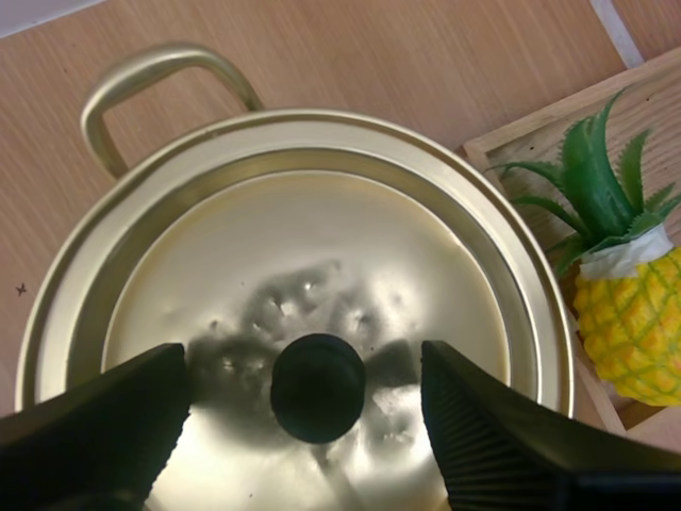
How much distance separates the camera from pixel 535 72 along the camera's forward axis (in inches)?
8.99

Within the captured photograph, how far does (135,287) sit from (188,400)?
0.129 ft

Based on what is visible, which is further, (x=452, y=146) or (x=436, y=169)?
(x=452, y=146)

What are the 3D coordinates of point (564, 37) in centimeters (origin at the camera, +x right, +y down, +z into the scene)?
(12.3, -12.3, 23.2)

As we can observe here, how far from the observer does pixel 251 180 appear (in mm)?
137

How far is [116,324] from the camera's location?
130 mm

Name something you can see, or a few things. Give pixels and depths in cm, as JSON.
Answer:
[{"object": "lid", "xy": [320, 235], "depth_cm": 13.5}, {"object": "black knob", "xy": [317, 389], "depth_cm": 10.3}]

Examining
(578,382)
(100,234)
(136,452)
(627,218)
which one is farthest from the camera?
(578,382)

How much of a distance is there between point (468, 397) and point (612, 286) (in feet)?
0.39

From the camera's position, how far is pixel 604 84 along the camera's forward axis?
0.21m

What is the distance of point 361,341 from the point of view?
0.13 meters

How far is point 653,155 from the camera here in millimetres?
221

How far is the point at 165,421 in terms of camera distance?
0.10 metres

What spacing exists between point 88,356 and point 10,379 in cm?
9.7

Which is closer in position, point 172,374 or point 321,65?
point 172,374

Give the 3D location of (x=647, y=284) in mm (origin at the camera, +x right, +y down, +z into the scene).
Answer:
(114, 12, 157)

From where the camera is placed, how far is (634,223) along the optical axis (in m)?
0.16

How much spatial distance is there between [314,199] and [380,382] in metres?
0.06
